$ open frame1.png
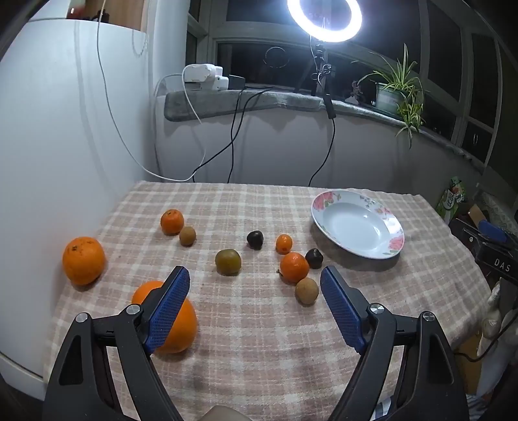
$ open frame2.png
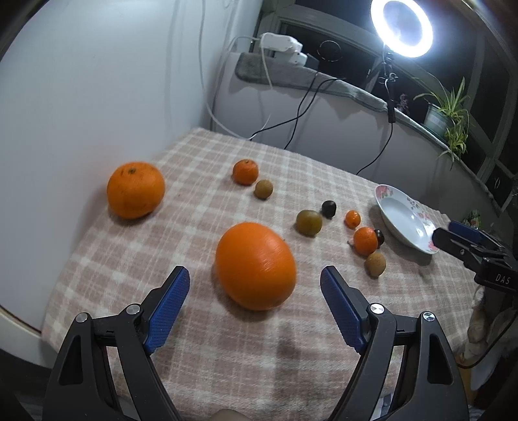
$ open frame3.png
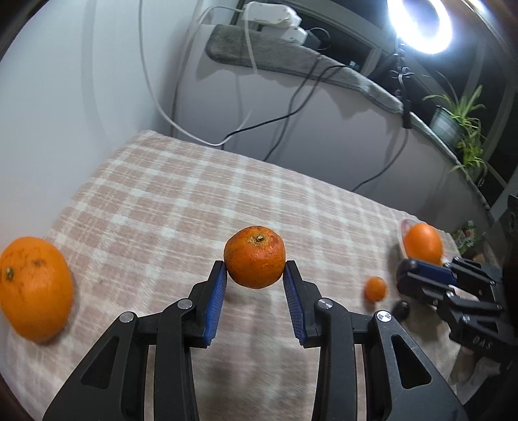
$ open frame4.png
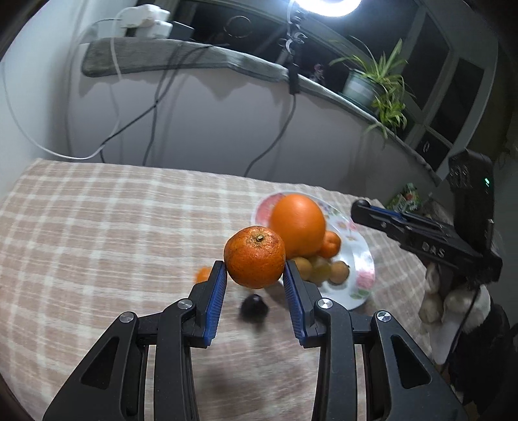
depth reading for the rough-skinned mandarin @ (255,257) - 4.3 inches
